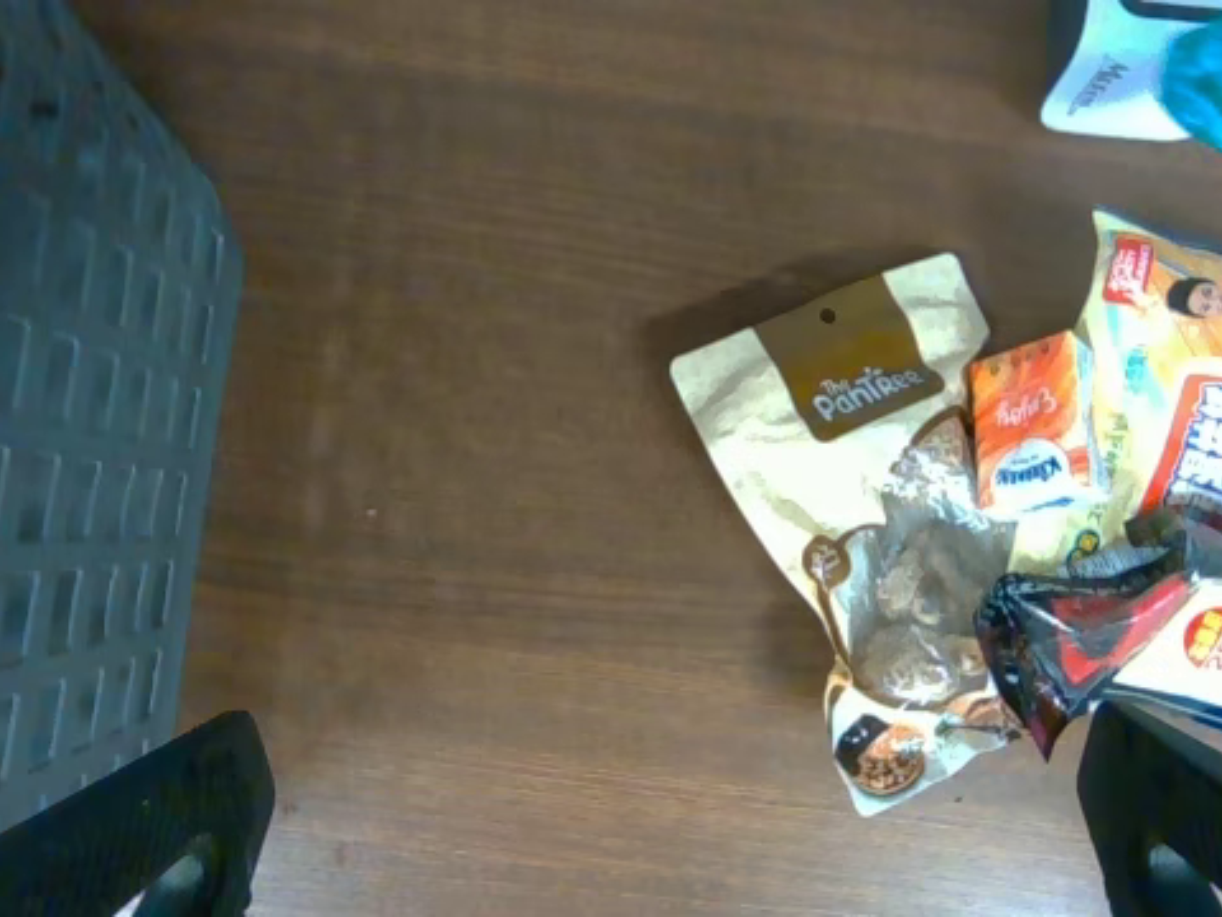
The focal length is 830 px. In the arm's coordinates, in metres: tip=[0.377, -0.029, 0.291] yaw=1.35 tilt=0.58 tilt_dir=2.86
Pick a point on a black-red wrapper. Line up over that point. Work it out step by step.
Black-red wrapper: at (1088, 635)
Spot straight below the gripper: (653, 610)
Gap right in the image ≈ 0.181 m
Gap up in the image ≈ -0.008 m
Image right, in the arm's axes = (cos(yaw), sin(yaw)) = (cos(1.35), sin(1.35)) = (0.219, 0.976)
Image up, in the arm's axes = (-sin(yaw), cos(yaw)) = (-0.976, 0.219)
Move = gap right × image right + gap up × image up = 0.181 × (0.219, 0.976) + (-0.008) × (-0.976, 0.219) = (0.047, 0.175) m
New position = tip + move = (0.377, -0.029) + (0.047, 0.175) = (0.424, 0.146) m
Length of the move = √(0.047² + 0.175²) = 0.181 m
Lined up before the move (within 0.02 m)? 0.181 ≥ 0.02, so no
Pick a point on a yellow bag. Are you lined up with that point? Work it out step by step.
Yellow bag: at (1213, 383)
Spot straight below the gripper: (653, 610)
Gap right in the image ≈ 0.240 m
Gap up in the image ≈ 0.100 m
Image right, in the arm's axes = (cos(yaw), sin(yaw)) = (cos(1.35), sin(1.35)) = (0.219, 0.976)
Image up, in the arm's axes = (-sin(yaw), cos(yaw)) = (-0.976, 0.219)
Move = gap right × image right + gap up × image up = 0.240 × (0.219, 0.976) + 0.100 × (-0.976, 0.219) = (-0.045, 0.256) m
New position = tip + move = (0.377, -0.029) + (-0.045, 0.256) = (0.332, 0.227) m
Length of the move = √((-0.045)² + 0.256²) = 0.260 m
Lined up (within 0.02 m)? 0.260 ≥ 0.02, so no
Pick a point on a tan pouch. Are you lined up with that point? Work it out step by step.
Tan pouch: at (846, 383)
Spot straight below the gripper: (653, 610)
Gap right in the image ≈ 0.085 m
Gap up in the image ≈ 0.102 m
Image right, in the arm's axes = (cos(yaw), sin(yaw)) = (cos(1.35), sin(1.35)) = (0.219, 0.976)
Image up, in the arm's axes = (-sin(yaw), cos(yaw)) = (-0.976, 0.219)
Move = gap right × image right + gap up × image up = 0.085 × (0.219, 0.976) + 0.102 × (-0.976, 0.219) = (-0.081, 0.105) m
New position = tip + move = (0.377, -0.029) + (-0.081, 0.105) = (0.296, 0.076) m
Length of the move = √((-0.081)² + 0.105²) = 0.133 m
Lined up (within 0.02 m)? 0.133 ≥ 0.02, so no
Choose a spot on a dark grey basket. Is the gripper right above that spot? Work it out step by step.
Dark grey basket: at (19, 383)
Spot straight below the gripper: (653, 610)
Gap right in the image ≈ -0.192 m
Gap up in the image ≈ 0.073 m
Image right, in the arm's axes = (cos(yaw), sin(yaw)) = (cos(1.35), sin(1.35)) = (0.219, 0.976)
Image up, in the arm's axes = (-sin(yaw), cos(yaw)) = (-0.976, 0.219)
Move = gap right × image right + gap up × image up = -0.192 × (0.219, 0.976) + 0.073 × (-0.976, 0.219) = (-0.113, -0.171) m
New position = tip + move = (0.377, -0.029) + (-0.113, -0.171) = (0.264, -0.200) m
Length of the move = √((-0.113)² + (-0.171)²) = 0.205 m
Lined up (within 0.02 m)? 0.205 ≥ 0.02, so no
